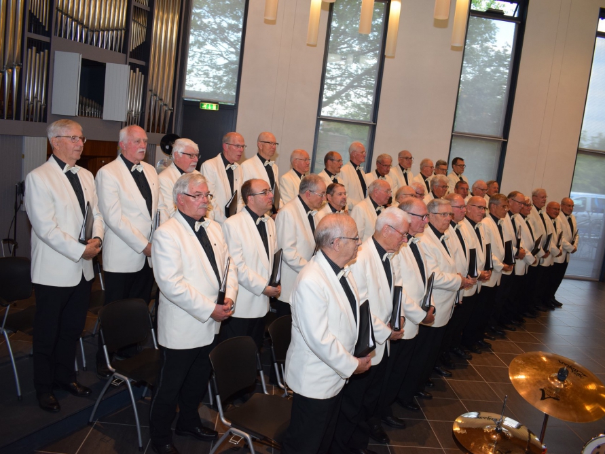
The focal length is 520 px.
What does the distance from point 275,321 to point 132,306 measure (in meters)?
1.11

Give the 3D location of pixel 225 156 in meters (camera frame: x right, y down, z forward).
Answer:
(-0.90, -0.82, 6.02)

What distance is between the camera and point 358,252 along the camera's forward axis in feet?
11.8

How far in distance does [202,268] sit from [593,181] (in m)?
11.2

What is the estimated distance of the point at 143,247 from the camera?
4448 millimetres

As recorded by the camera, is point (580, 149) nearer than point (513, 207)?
No

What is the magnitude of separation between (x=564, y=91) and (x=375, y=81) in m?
4.27

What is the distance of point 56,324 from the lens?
387 centimetres

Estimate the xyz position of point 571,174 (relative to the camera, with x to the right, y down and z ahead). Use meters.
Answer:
(6.01, -1.18, 11.51)

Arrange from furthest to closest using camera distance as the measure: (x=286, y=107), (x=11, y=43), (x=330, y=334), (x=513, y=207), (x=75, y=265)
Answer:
(x=286, y=107) > (x=513, y=207) > (x=11, y=43) > (x=75, y=265) > (x=330, y=334)

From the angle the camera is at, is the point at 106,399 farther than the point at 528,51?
No

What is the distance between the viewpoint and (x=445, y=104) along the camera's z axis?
10.8 m

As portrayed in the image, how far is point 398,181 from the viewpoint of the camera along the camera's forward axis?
893 cm

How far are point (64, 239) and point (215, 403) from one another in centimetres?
185

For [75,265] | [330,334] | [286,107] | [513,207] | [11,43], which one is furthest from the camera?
[286,107]

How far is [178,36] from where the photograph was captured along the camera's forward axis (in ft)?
30.6

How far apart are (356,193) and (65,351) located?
4950mm

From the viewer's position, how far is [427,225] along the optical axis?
4.81 meters

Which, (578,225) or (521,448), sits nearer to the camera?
(521,448)

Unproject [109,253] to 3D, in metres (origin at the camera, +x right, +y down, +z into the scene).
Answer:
(-1.67, 0.23, 4.48)

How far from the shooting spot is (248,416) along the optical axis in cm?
331

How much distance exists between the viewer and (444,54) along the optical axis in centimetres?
1061

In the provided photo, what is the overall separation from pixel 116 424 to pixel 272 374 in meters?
1.49
